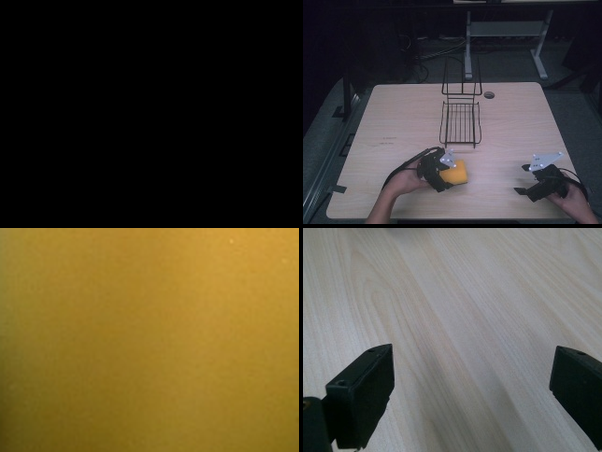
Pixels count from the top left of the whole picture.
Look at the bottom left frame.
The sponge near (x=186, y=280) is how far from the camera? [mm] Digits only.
67
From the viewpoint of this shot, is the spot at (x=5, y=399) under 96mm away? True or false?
true
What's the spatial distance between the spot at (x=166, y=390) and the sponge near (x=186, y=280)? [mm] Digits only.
16
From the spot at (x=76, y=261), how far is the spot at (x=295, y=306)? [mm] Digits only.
33
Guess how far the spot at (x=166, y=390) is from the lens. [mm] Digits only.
69
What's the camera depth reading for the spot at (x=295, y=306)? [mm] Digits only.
69
